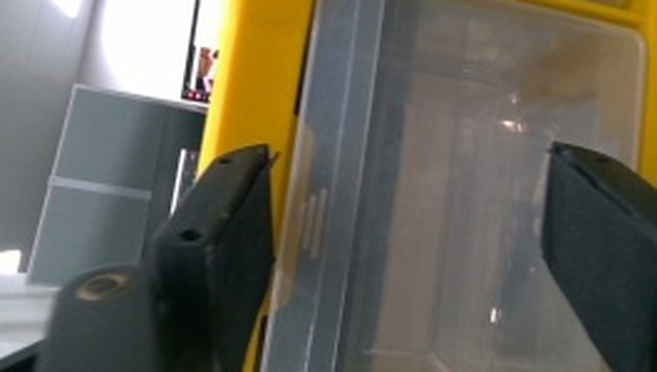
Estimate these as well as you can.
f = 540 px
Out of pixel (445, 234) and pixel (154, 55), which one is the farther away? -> Pixel (154, 55), by depth.
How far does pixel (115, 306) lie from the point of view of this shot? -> That's 0.067 m.
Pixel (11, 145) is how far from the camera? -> 2.970 m from the camera.
